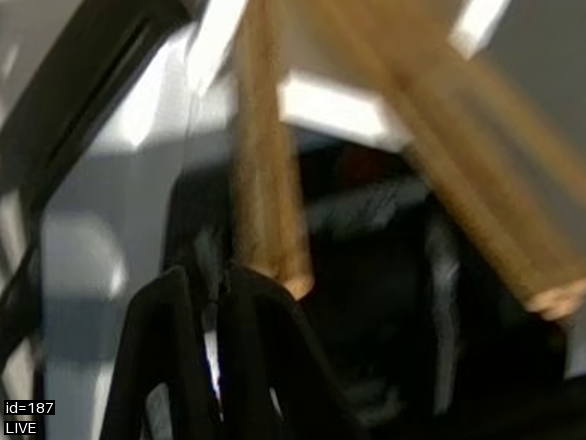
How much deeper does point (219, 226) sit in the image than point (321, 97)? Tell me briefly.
Seen from the camera, point (219, 226) lies further off than point (321, 97) by about 38.3 cm.
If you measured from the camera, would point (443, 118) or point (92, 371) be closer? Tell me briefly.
From the camera's viewpoint, the closer of point (443, 118) and point (92, 371) is point (443, 118).
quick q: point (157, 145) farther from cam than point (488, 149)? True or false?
True
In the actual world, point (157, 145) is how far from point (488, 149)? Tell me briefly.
The straight-line distance between point (157, 145) and point (488, 149) is 39.9 cm.
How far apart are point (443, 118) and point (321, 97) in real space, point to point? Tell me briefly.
The direct distance between point (443, 118) and point (321, 97) works out to 3.4 cm.
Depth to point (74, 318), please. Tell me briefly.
Point (74, 318) is at a depth of 70.6 cm.
